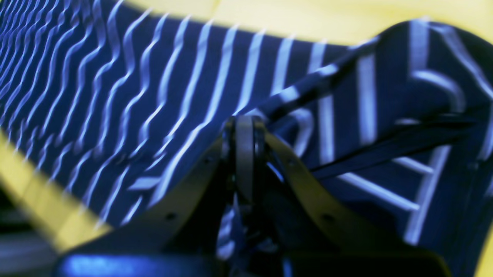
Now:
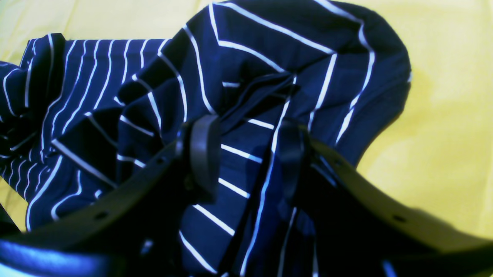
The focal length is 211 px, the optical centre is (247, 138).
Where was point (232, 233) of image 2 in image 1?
hidden
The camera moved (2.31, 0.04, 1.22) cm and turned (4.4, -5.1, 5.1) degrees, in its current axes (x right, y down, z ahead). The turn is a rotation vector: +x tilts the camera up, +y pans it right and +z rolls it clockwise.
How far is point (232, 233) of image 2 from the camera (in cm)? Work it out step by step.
Match in image 1: hidden, so can't triangulate
Depth by eye ≈ 14.3 cm
